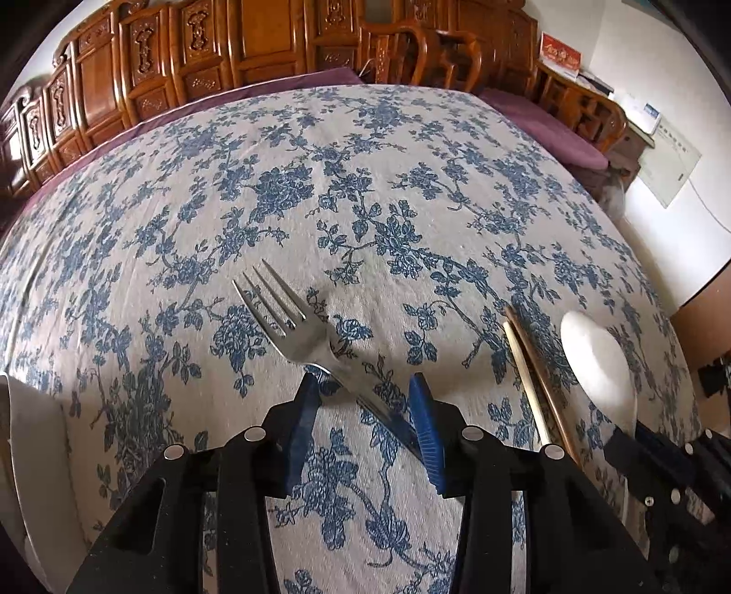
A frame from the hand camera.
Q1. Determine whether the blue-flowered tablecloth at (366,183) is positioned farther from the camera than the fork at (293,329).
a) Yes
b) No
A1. a

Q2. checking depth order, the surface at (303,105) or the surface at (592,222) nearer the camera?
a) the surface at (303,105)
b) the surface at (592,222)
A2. b

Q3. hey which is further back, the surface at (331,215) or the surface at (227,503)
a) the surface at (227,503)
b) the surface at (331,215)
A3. b

